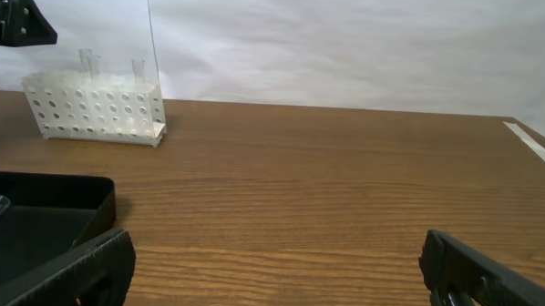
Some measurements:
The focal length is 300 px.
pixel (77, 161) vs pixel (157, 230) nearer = pixel (157, 230)
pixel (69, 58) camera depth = 58 cm
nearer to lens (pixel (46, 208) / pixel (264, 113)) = pixel (46, 208)
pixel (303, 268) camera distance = 29 cm
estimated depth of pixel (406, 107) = 65 cm
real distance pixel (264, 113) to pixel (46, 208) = 38 cm
